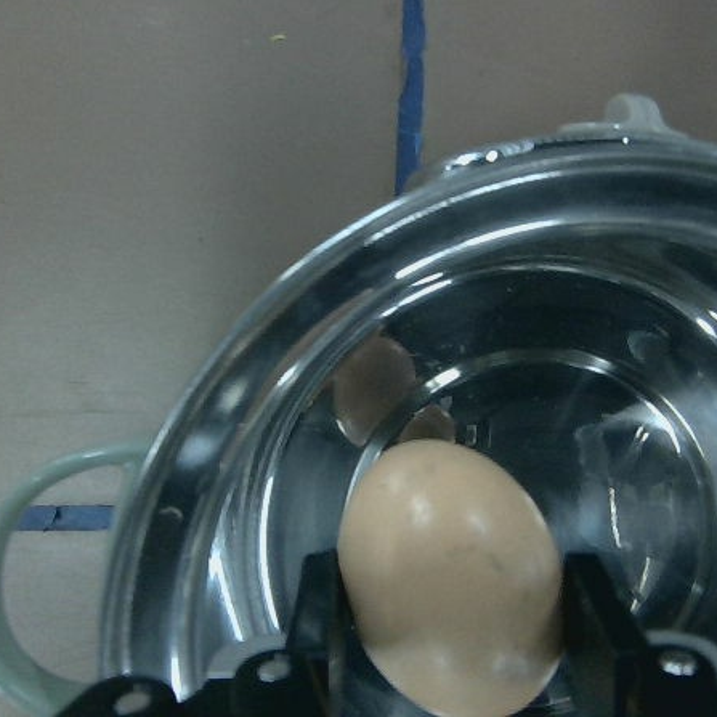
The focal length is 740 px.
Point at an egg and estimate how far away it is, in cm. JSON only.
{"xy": [448, 552], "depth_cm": 14.3}
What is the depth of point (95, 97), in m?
0.290
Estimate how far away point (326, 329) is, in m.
0.182
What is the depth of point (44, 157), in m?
0.291
